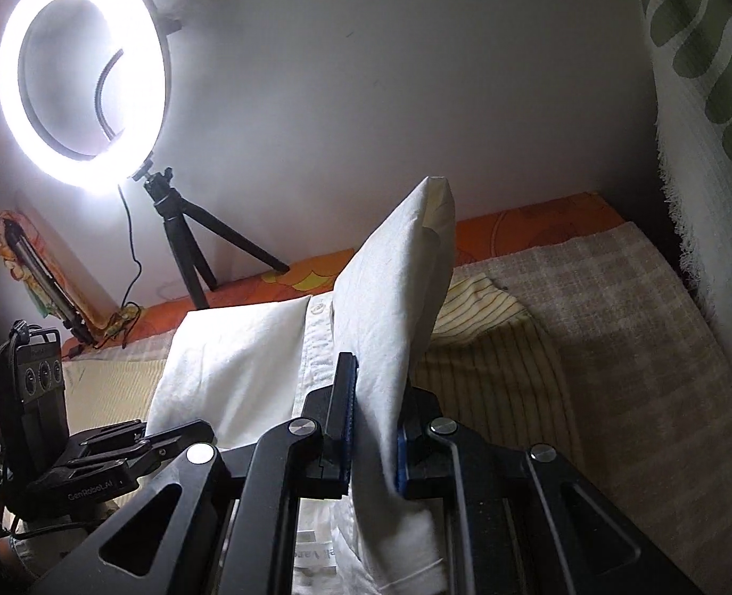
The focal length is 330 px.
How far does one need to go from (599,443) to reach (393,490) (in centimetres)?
17.9

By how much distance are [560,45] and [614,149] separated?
149mm

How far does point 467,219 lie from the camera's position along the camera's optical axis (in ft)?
1.243

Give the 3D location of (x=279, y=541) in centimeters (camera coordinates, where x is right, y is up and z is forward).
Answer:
(-1.5, -4.2, 4.3)

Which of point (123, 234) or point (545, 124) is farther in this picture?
point (123, 234)

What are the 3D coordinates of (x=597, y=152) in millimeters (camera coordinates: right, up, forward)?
(286, 174, 299)

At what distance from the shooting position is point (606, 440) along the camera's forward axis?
16.3 centimetres

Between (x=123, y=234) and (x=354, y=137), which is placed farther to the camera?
(x=123, y=234)

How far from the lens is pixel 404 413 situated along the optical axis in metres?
0.087

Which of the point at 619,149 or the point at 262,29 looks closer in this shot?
the point at 262,29

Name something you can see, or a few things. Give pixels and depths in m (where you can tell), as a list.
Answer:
- ring light (80, 75)
- shirt (236, 353)
- checked blanket (628, 343): 0.198 m

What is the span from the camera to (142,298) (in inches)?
18.27

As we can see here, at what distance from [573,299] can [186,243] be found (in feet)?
1.302

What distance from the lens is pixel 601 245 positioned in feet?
0.876

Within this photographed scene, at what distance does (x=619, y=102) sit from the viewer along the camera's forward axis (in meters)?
0.248

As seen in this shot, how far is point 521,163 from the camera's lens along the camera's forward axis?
0.324 meters

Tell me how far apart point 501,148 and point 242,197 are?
306 mm

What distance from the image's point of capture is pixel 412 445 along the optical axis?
7.5 centimetres
